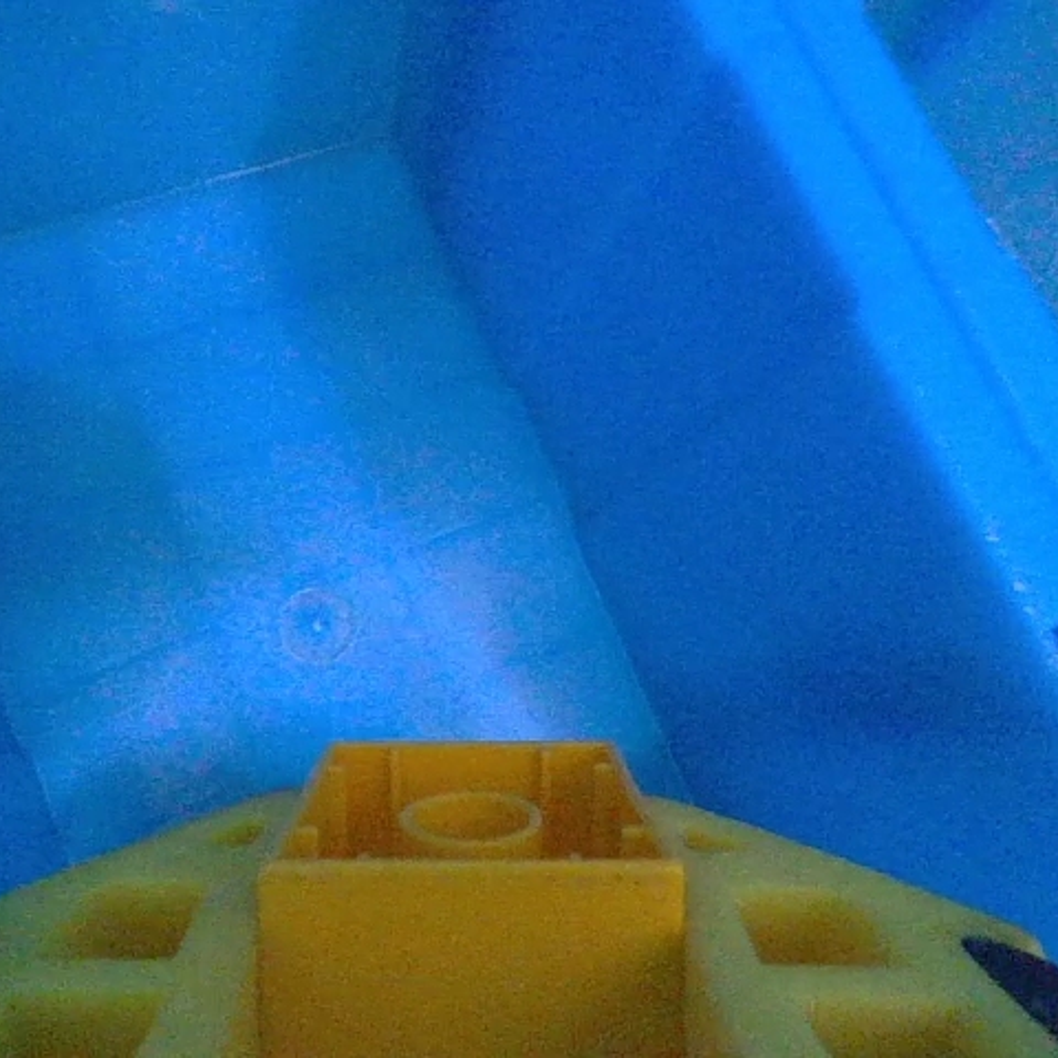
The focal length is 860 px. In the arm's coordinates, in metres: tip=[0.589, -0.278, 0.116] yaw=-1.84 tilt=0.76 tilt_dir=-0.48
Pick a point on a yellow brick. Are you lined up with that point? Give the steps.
Yellow brick: at (470, 893)
Where the gripper would land if lowered straight down: (470, 842)
Offset right in the image ≈ -0.006 m
Offset up in the image ≈ -0.002 m
Image right, in the arm's axes = (cos(yaw), sin(yaw)) = (cos(-1.84), sin(-1.84)) = (-0.266, -0.964)
Image up, in the arm's axes = (-sin(yaw), cos(yaw)) = (0.964, -0.266)
Move = offset right × image right + offset up × image up = -0.006 × (-0.266, -0.964) + (-0.002) × (0.964, -0.266) = (0.000, 0.006) m
Target = tip + move = (0.589, -0.278) + (0.000, 0.006) = (0.589, -0.272) m
Length of the move = √(0.000² + 0.006²) = 0.006 m
Lined up (within 0.02 m)? 0.006 < 0.02, so yes
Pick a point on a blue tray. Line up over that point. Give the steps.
Blue tray: at (197, 441)
Where the gripper would land if lowered straight down: (470, 842)
Offset right in the image ≈ -0.045 m
Offset up in the image ≈ 0.077 m
Image right, in the arm's axes = (cos(yaw), sin(yaw)) = (cos(-1.84), sin(-1.84)) = (-0.266, -0.964)
Image up, in the arm's axes = (-sin(yaw), cos(yaw)) = (0.964, -0.266)
Move = offset right × image right + offset up × image up = -0.045 × (-0.266, -0.964) + 0.077 × (0.964, -0.266) = (0.086, 0.023) m
Target = tip + move = (0.589, -0.278) + (0.086, 0.023) = (0.675, -0.255) m
Length of the move = √(0.086² + 0.023²) = 0.089 m
Already lined up (within 0.02 m)? 0.089 ≥ 0.02, so no
